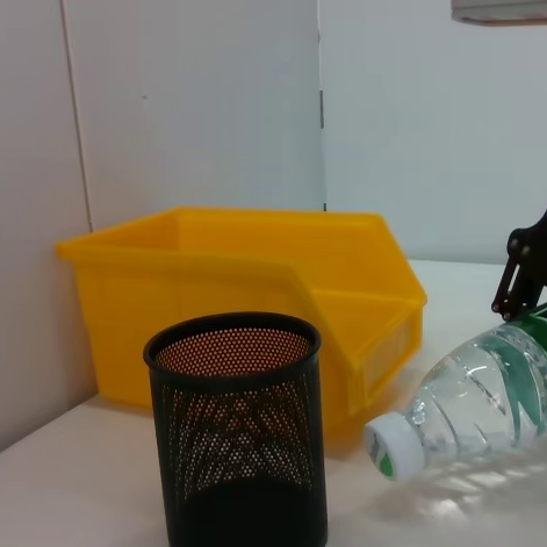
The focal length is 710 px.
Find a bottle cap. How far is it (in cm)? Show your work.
Pixel: (395, 447)
Edges: (377, 417), (411, 476)
Apparent size = sqrt((411 - 377)^2 + (476 - 417)^2) = 68 px
Physical size ≈ 3.0 cm
Depth = focal length * physical size / apparent size = 710 * 3.0 / 68 = 31.3 cm
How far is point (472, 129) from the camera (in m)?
0.78
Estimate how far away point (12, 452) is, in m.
0.46
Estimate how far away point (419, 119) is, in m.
0.80
